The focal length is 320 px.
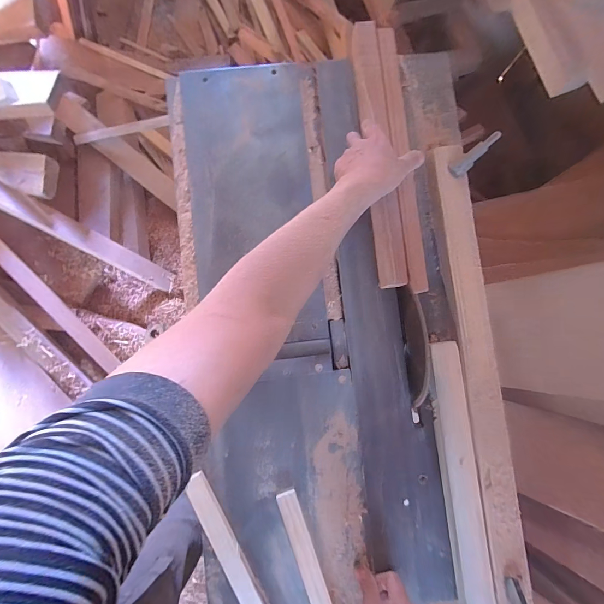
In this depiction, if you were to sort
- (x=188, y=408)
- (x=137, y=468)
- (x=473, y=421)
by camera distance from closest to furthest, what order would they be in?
(x=137, y=468) → (x=188, y=408) → (x=473, y=421)

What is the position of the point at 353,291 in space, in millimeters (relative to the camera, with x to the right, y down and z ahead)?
(87, -17, 543)

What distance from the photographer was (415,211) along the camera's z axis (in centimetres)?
50.8

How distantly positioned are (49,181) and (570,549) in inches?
55.30

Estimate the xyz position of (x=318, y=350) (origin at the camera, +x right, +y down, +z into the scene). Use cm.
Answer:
(2.8, 8.1, 53.2)

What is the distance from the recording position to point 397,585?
0.470 metres

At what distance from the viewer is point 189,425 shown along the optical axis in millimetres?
172

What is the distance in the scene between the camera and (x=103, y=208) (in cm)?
109.1

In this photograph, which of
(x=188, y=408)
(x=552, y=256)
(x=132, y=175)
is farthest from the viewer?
(x=132, y=175)

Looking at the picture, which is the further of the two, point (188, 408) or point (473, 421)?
point (473, 421)

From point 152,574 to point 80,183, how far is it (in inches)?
44.15

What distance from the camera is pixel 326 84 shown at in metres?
0.570

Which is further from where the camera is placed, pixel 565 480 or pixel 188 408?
pixel 565 480

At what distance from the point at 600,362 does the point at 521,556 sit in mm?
358

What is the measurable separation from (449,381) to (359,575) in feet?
1.096

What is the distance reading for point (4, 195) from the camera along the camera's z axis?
0.786m

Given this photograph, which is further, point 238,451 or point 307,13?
point 307,13

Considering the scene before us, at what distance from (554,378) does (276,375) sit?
0.559m

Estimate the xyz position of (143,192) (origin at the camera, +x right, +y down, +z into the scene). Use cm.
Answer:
(-55.8, -38.6, 113.6)

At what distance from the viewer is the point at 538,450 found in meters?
0.662

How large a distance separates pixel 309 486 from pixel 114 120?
1.401 meters

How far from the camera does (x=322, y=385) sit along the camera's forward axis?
0.527 m

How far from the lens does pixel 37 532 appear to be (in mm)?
114
